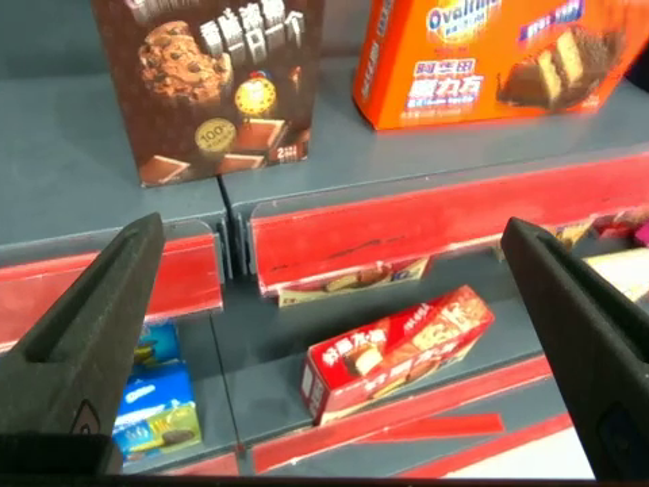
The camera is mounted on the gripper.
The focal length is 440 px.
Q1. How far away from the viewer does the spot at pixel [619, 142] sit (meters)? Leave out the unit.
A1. 0.282

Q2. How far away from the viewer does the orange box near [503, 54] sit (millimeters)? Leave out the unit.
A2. 248

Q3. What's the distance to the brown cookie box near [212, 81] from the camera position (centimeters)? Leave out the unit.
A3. 18.7

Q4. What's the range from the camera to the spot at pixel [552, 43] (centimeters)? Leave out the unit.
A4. 25.3

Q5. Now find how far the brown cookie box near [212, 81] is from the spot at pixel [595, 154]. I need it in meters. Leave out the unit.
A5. 0.230

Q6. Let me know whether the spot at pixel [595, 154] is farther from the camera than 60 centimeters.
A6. no

